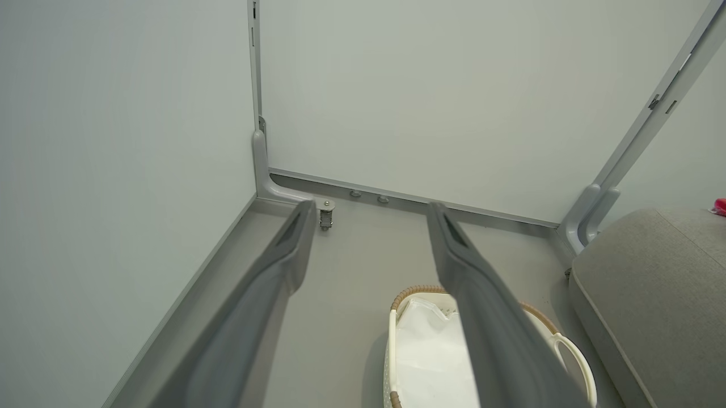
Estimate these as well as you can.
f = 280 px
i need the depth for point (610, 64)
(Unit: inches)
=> I'd estimate 24 in.
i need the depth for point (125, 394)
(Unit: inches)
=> I'd estimate 16 in.
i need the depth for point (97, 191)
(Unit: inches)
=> I'd estimate 11 in.
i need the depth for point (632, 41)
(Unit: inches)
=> I'd estimate 23 in.
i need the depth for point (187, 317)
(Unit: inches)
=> I'd estimate 21 in.
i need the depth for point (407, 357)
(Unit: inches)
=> I'd estimate 19 in.
